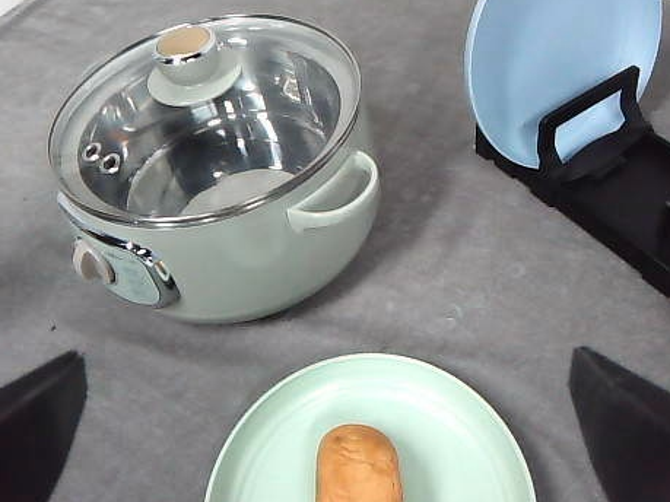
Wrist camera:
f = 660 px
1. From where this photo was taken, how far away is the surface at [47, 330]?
Approximately 558 millimeters
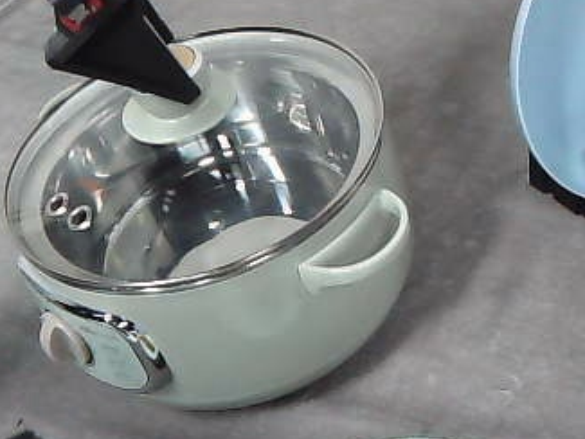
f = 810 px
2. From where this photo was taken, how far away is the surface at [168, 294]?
Approximately 442 millimeters
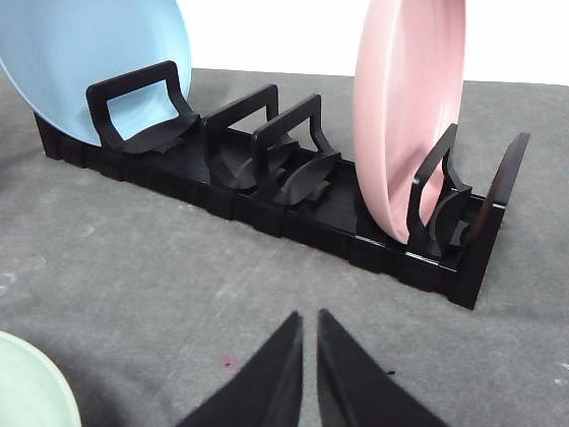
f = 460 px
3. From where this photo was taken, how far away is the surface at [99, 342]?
Approximately 264 millimeters
